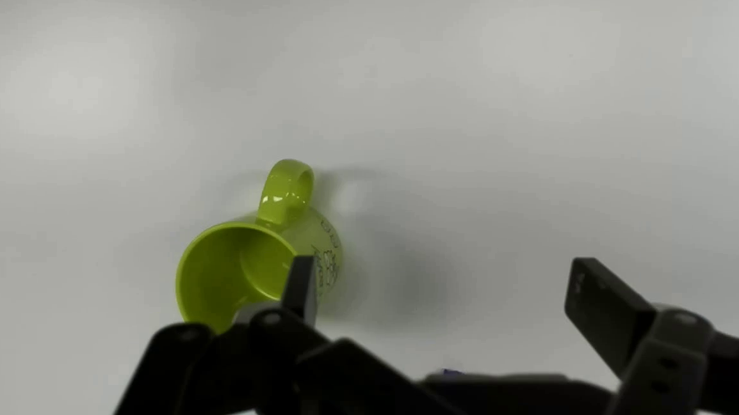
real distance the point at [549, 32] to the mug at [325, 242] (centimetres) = 20.7
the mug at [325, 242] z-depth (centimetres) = 32.8
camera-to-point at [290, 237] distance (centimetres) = 27.8
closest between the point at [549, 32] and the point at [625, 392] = point at [625, 392]
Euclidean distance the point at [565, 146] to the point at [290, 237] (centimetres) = 19.9
